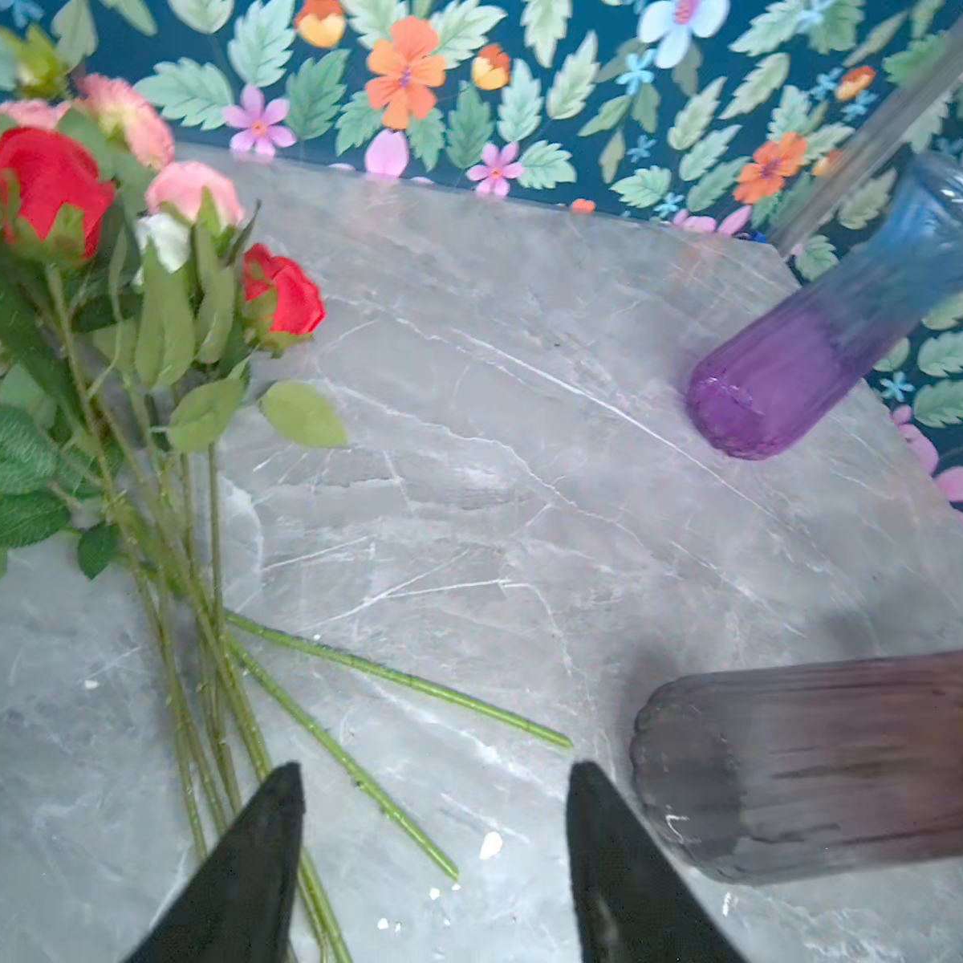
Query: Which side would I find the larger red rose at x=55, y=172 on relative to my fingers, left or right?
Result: Left
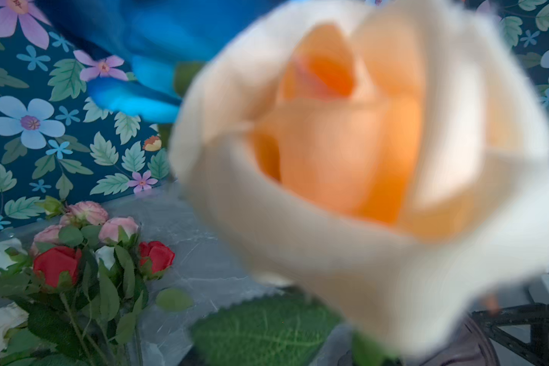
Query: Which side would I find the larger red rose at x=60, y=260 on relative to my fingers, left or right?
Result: Left
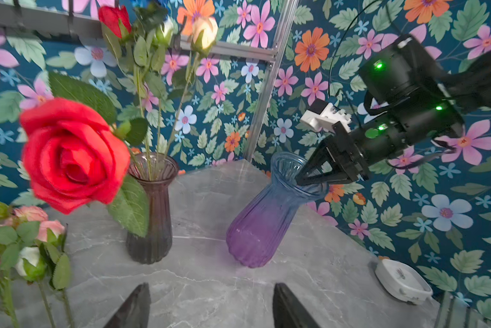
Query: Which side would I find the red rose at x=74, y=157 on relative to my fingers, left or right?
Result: Left
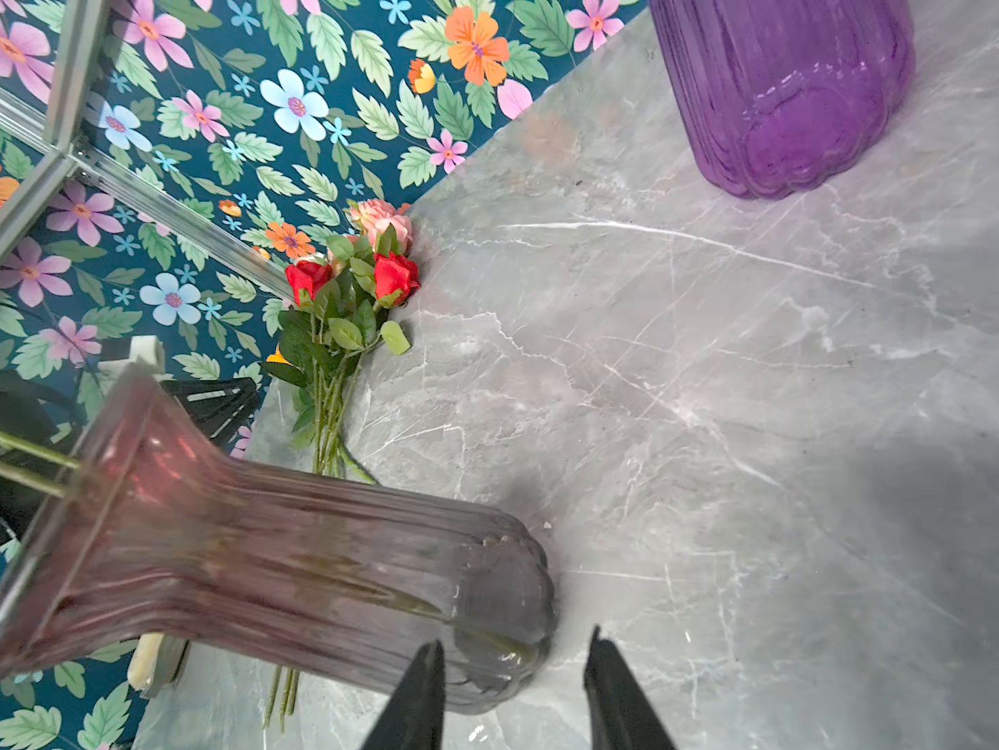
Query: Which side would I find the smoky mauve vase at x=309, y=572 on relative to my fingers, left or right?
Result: Left
